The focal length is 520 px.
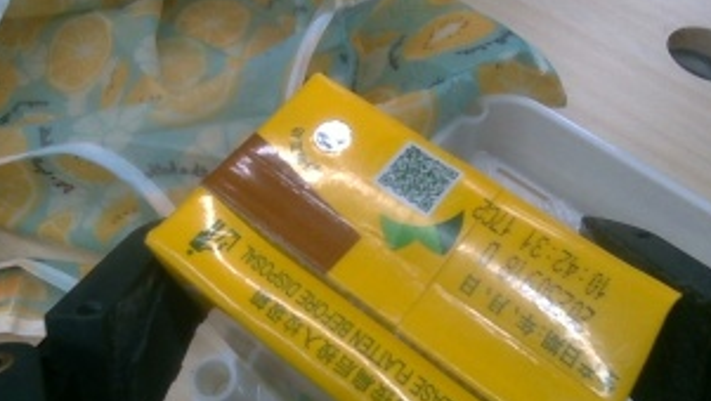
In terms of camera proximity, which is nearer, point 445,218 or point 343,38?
point 445,218

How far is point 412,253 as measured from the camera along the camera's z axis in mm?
72

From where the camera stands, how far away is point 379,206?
75 millimetres

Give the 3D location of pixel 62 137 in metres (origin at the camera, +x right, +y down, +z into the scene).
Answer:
(-0.131, -0.028, 0.225)

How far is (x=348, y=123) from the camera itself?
0.267ft

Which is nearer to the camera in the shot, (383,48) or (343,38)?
(343,38)

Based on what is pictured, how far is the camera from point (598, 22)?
0.340 meters

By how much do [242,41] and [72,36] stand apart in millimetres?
99

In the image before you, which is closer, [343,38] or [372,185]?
[372,185]

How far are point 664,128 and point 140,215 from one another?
28.5cm

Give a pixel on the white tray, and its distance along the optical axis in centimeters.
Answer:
[662,208], 23.4 centimeters

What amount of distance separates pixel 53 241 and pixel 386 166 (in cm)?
21.2

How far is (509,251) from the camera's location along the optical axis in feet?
0.238

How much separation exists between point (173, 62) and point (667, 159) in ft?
0.918

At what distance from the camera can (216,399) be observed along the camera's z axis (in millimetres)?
169

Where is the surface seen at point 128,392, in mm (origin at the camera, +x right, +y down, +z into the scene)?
(-31, 26, 68)

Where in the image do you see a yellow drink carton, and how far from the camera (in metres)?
(390, 291), 0.069 metres

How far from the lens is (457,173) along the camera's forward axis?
0.255 ft

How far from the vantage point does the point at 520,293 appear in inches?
2.75
